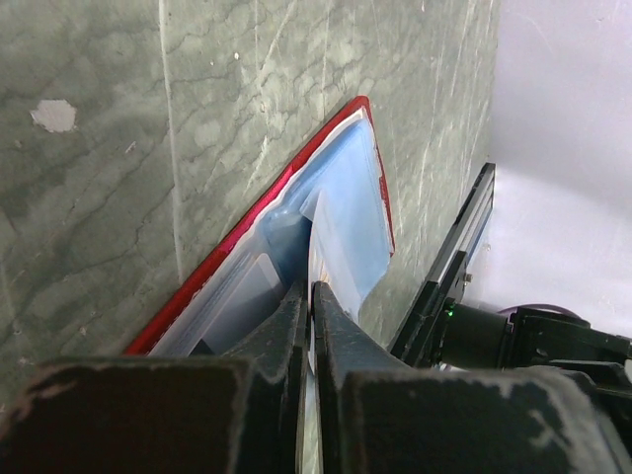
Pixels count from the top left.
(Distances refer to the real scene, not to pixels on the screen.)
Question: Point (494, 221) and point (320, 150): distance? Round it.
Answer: It comes to 55 cm.

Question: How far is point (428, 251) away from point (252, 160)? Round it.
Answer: Looks like 24 cm.

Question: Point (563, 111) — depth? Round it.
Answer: Close to 48 cm.

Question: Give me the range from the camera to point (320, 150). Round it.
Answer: 16 cm, roughly.

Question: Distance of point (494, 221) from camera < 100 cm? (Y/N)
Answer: Y.

